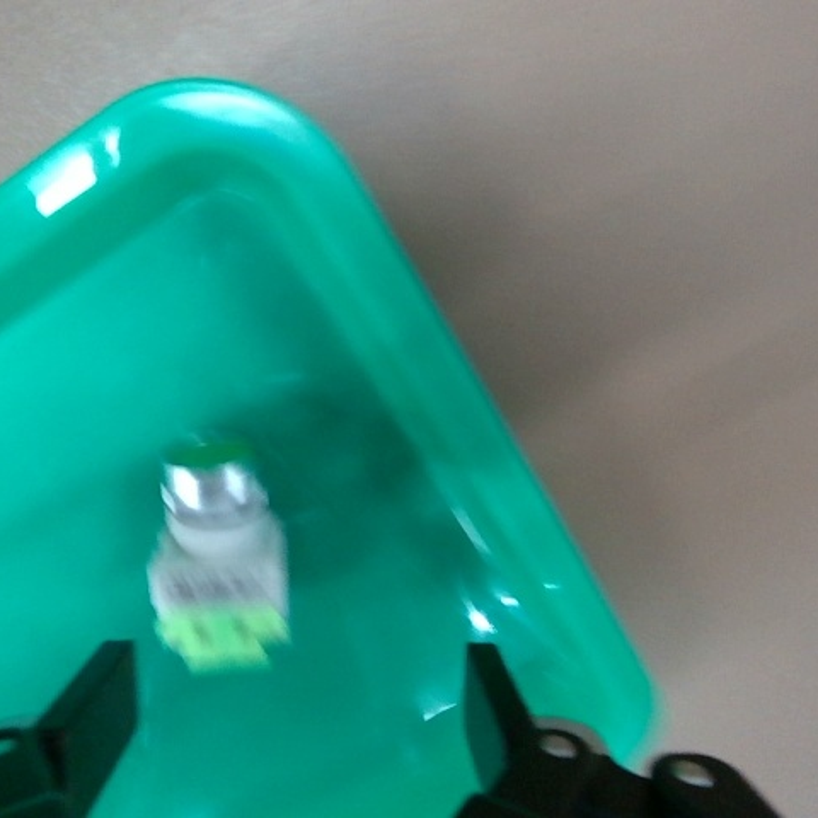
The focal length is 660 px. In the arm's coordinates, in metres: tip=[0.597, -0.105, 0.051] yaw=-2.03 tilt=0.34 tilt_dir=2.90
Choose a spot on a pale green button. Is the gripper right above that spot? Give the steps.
Pale green button: pixel (215, 554)
Spot straight below the gripper: (296, 531)
Offset right in the picture ~ -0.023 m
Offset up in the picture ~ 0.011 m, after correcting for the viewing angle (in raw pixels, the point is below the landing spot)
Picture right, in the arm's axes = (cos(yaw), sin(yaw)) = (cos(-2.03), sin(-2.03)) = (-0.443, -0.896)
Picture up, in the arm's axes = (-sin(yaw), cos(yaw)) = (0.896, -0.443)
Move = offset right * picture right + offset up * picture up = -0.023 * (-0.443, -0.896) + 0.011 * (0.896, -0.443) = (0.020, 0.016) m
New position = tip + move = (0.597, -0.105) + (0.020, 0.016) = (0.617, -0.089) m
Distance to move = sqrt(0.020**2 + 0.016**2) = 0.026 m
Lined up (within 0.02 m)? 0.026 >= 0.02, so no
